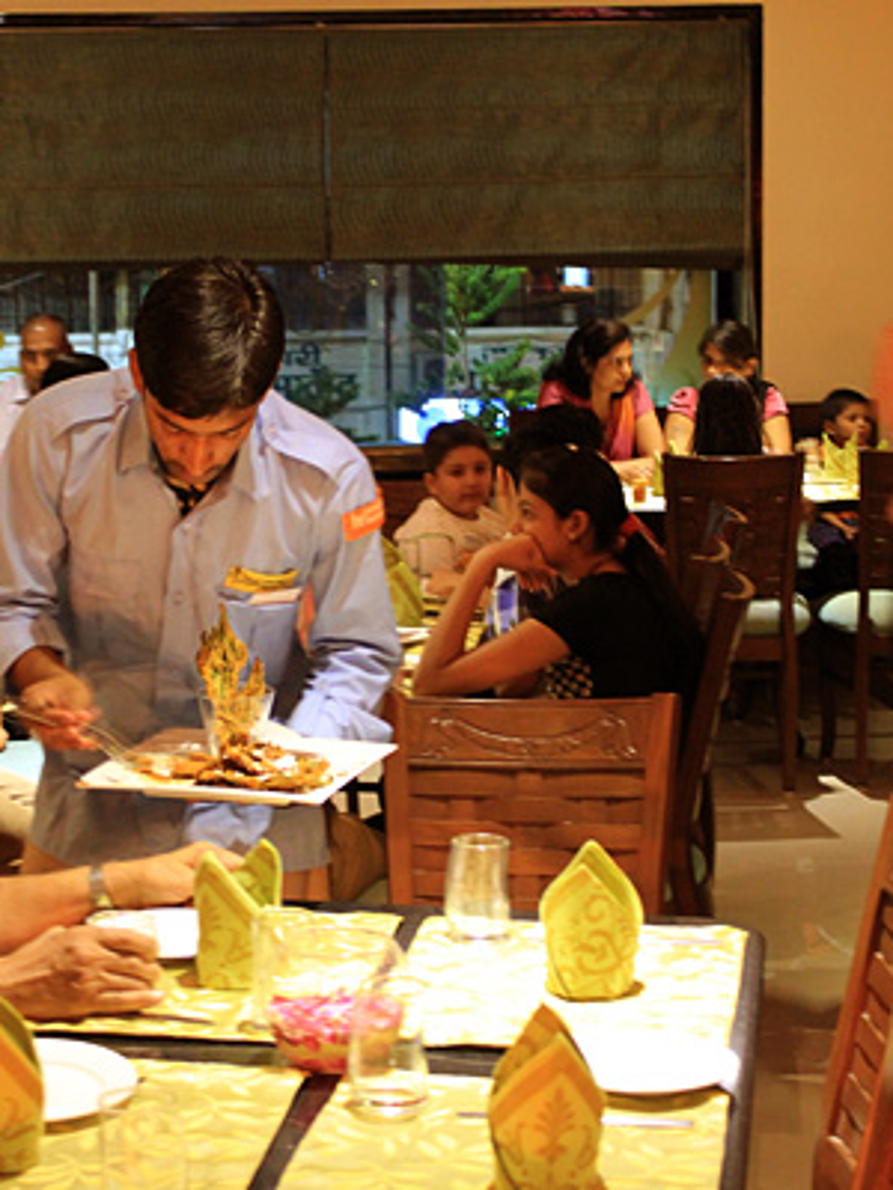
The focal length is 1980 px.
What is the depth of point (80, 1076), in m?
1.979
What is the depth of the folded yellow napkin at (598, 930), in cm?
225.2
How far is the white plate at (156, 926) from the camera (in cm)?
245.8
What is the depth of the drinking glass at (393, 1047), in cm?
189.4
